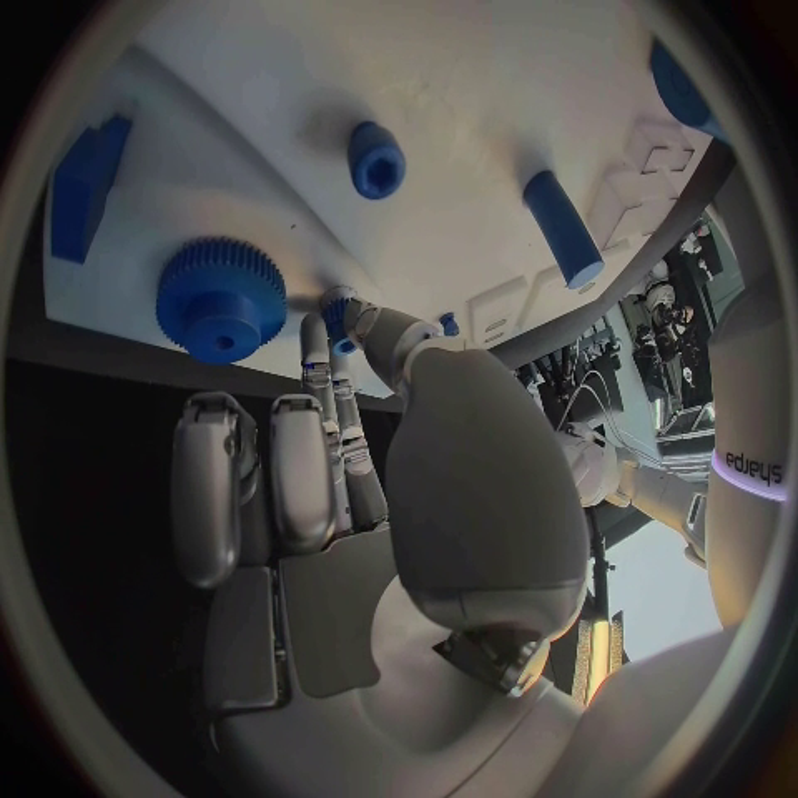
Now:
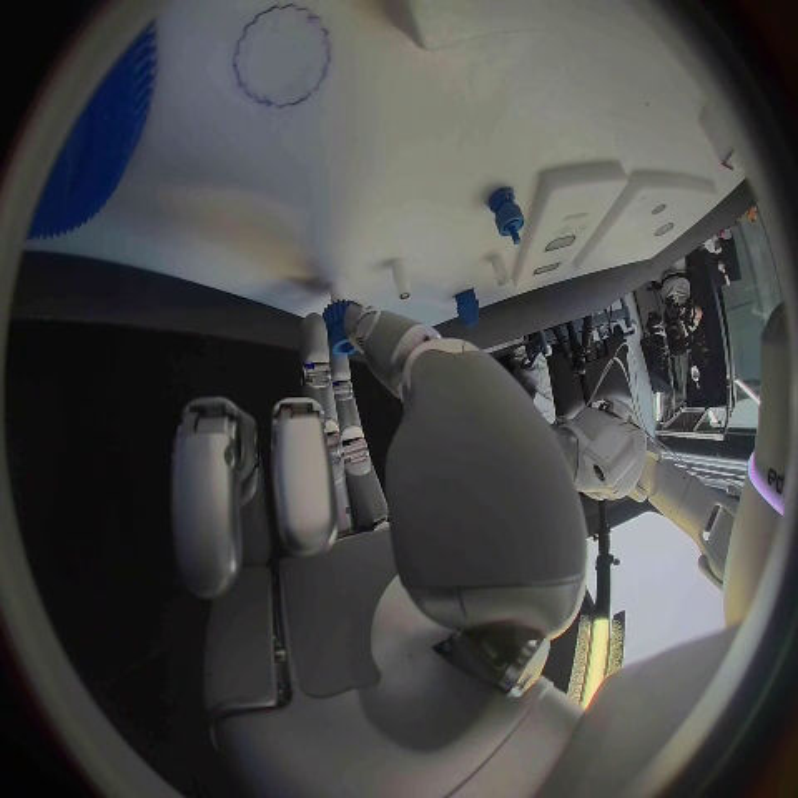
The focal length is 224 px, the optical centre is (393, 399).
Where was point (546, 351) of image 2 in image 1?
[536, 380]
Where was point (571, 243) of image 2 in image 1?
[505, 322]
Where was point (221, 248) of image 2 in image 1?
[291, 360]
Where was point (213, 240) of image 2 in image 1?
[288, 357]
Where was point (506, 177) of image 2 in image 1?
[445, 308]
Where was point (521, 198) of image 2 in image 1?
[459, 312]
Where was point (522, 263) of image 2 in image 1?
[473, 339]
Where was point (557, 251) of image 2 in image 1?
[497, 328]
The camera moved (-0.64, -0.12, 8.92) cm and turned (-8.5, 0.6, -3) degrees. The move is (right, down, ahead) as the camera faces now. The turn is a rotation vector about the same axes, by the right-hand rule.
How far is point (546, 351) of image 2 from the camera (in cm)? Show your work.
In image 1: (536, 380)
Lens distortion: too large to triangulate
Depth ≈ 112.4 cm
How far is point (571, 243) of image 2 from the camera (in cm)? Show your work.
In image 1: (505, 322)
Lens distortion: too large to triangulate
Depth ≈ 11.6 cm
